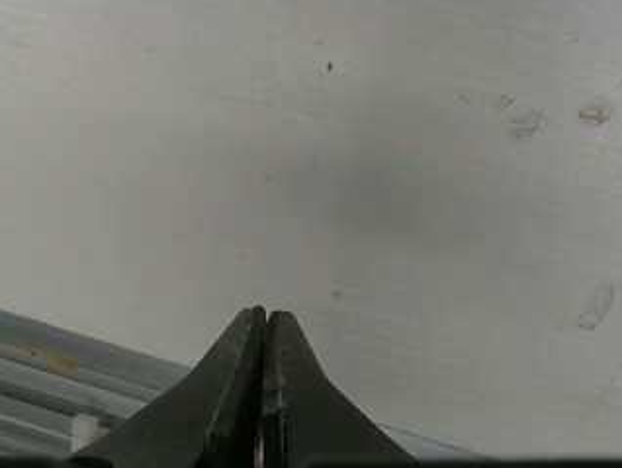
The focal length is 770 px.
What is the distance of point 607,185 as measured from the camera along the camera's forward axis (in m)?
0.182

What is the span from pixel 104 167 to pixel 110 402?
0.090m

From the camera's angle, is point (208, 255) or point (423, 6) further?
point (208, 255)

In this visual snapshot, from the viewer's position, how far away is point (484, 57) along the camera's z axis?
17.6 centimetres

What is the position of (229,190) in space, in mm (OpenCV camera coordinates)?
(-22, -12, 207)

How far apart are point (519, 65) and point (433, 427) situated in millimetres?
108

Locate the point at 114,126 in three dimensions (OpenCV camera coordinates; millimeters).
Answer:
(-53, -29, 206)

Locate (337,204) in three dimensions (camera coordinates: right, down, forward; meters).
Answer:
(0.007, -0.008, 0.201)

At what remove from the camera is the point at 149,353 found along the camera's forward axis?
0.782 feet

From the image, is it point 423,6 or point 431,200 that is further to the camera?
point 431,200

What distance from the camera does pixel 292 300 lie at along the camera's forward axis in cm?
21.7

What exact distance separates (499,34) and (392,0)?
0.083ft

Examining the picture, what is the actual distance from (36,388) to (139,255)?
8.1 centimetres

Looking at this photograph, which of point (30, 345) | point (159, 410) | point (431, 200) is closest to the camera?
point (159, 410)

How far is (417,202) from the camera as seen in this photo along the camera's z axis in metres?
0.196

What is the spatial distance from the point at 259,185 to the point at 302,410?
0.114 meters

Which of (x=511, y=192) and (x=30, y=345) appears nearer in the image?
(x=511, y=192)

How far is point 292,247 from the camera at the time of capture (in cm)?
21.0

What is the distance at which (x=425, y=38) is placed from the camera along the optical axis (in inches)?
6.98

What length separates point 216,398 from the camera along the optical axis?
0.100 metres

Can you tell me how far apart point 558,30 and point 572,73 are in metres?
0.010

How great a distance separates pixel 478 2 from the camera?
0.171 m

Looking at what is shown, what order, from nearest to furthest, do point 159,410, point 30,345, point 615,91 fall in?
point 159,410
point 615,91
point 30,345
